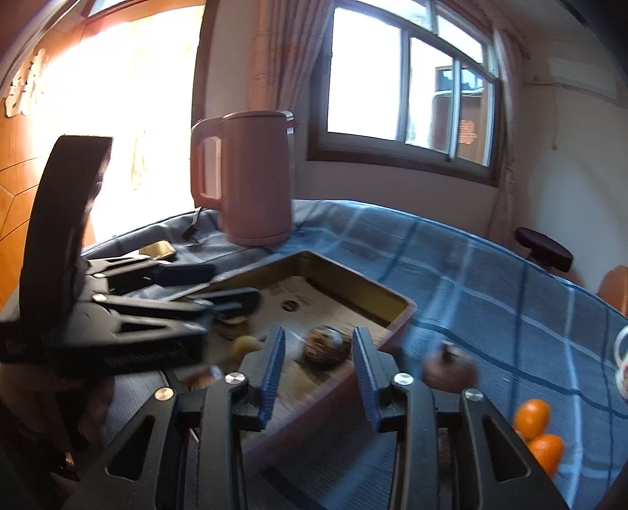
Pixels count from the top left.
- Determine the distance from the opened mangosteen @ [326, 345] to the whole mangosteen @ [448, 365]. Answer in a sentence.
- The estimated distance from the whole mangosteen @ [448, 365] to the opened mangosteen @ [326, 345] is 9 centimetres.
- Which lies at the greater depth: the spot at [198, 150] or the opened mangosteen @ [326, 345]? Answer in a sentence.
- Checking the spot at [198, 150] against the opened mangosteen @ [326, 345], the farther from the camera turns out to be the spot at [198, 150].
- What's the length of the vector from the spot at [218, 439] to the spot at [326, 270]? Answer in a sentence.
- distance from the spot at [218, 439] to the spot at [326, 270] is roughly 23 centimetres
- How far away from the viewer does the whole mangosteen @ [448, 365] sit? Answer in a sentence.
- The whole mangosteen @ [448, 365] appears at a camera distance of 14 centimetres.
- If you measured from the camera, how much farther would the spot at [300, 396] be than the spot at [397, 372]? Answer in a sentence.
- The distance from the camera to the spot at [300, 396] exceeds that to the spot at [397, 372] by 9 centimetres.
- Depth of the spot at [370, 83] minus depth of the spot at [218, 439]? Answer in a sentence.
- The front-to-back separation from the spot at [218, 439] back to the spot at [370, 83] is 99 centimetres.
